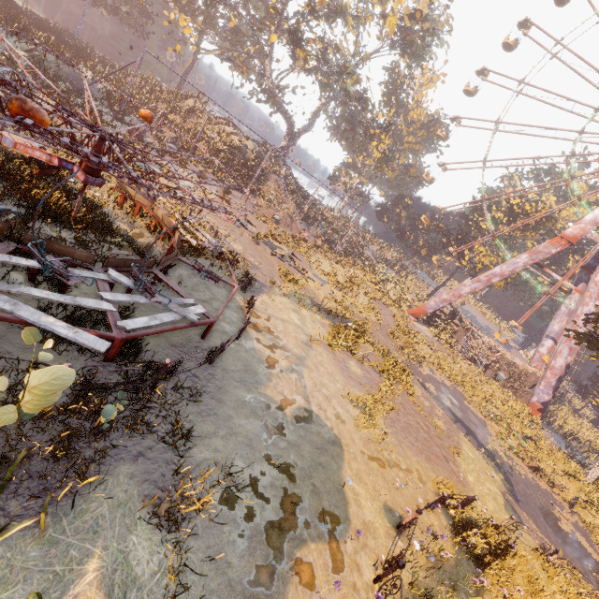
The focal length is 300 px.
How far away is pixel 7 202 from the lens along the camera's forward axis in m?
9.29

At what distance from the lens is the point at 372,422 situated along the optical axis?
11.8m

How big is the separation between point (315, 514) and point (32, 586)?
5.41m

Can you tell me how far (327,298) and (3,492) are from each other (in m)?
17.8

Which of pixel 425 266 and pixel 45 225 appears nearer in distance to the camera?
pixel 45 225

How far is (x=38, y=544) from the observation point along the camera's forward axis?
451cm

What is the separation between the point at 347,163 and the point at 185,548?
235ft

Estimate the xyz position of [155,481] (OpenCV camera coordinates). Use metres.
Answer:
(-2.81, 3.56, 5.86)

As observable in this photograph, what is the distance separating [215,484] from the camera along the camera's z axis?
20.9 feet

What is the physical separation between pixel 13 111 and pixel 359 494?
11.8m

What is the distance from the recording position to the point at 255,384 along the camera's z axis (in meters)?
9.87

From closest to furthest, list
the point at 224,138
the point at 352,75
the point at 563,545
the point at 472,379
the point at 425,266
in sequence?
1. the point at 563,545
2. the point at 472,379
3. the point at 352,75
4. the point at 224,138
5. the point at 425,266

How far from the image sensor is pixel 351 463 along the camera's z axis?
376 inches

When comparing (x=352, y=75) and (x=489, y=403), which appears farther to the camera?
(x=352, y=75)

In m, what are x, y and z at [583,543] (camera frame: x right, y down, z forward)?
(15.34, 13.16, 16.17)

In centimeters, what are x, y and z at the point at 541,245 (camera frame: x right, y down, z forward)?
(2431, -541, 3009)

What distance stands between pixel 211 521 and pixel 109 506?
187cm

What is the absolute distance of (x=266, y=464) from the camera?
7664mm

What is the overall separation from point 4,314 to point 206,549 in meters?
5.83

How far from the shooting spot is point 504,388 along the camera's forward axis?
108 ft

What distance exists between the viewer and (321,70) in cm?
3544

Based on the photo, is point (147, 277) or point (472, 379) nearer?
point (147, 277)

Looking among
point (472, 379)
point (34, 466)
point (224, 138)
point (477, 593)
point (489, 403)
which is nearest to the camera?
point (34, 466)
